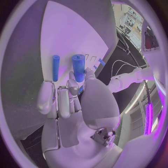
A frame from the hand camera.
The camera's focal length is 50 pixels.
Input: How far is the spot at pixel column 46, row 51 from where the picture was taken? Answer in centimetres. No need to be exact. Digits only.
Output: 6
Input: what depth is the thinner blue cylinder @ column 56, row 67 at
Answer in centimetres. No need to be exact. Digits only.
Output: 8
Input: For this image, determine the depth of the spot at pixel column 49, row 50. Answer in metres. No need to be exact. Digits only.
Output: 0.06
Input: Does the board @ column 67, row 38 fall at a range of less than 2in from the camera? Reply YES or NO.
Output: NO
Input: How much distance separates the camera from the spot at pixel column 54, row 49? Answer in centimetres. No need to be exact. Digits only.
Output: 7
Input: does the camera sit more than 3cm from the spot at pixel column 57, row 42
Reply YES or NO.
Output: YES
